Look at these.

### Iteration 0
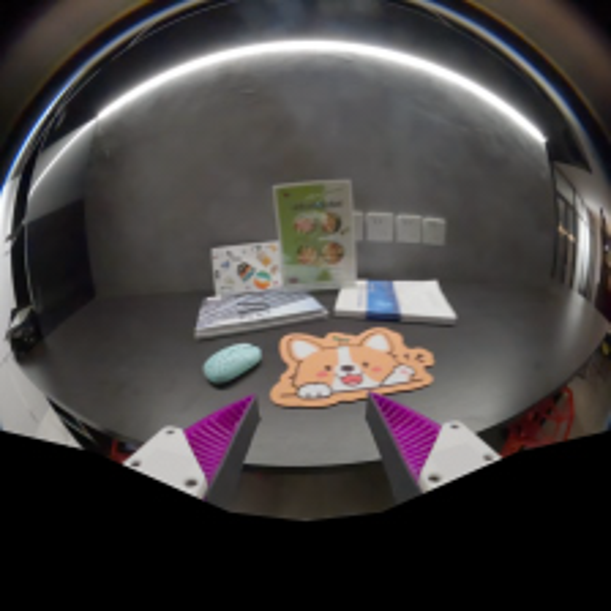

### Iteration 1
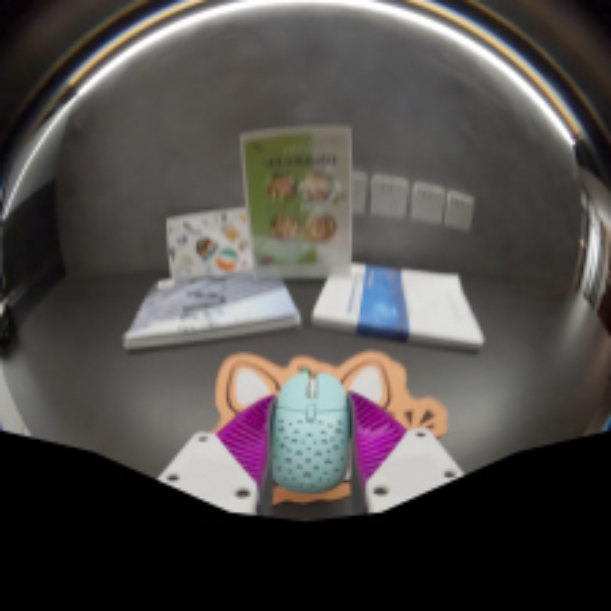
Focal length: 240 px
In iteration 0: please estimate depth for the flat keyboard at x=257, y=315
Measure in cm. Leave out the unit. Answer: 54.8
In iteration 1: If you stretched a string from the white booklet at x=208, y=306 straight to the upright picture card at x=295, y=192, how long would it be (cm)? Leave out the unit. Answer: 27.1
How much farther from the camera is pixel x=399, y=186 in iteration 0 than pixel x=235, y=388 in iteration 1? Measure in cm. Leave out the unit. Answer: 38.3
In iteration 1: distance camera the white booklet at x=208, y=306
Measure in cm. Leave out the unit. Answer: 40.2
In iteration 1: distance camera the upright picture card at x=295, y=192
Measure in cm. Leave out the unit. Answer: 42.6
